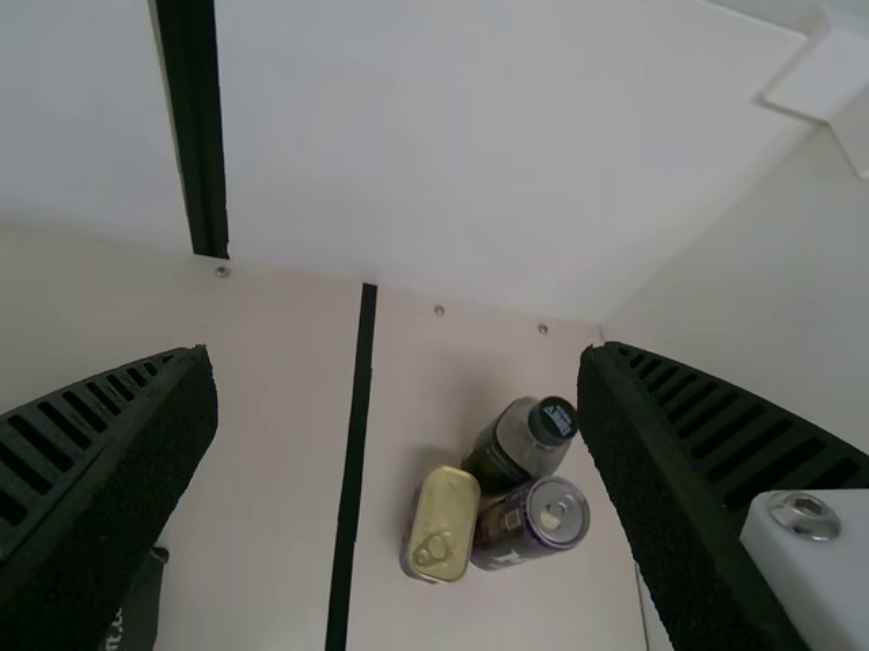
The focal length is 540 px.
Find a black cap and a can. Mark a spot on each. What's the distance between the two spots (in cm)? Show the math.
Black cap: pixel (553, 426), depth ≈ 43.6 cm
Can: pixel (538, 521), depth ≈ 40.8 cm
Offset in the image plane ≈ 7.0 cm
Depth offset = 43.6 - 40.8 = 2.8 cm
Straight-line distance = √(offset in the image plane² + depth offset²) = √(7.0² + 2.8²) = 7.5 cm
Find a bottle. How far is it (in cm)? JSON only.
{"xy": [523, 446], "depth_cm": 45.8}
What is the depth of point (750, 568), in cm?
6.1
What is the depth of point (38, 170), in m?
0.496
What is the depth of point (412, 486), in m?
0.545
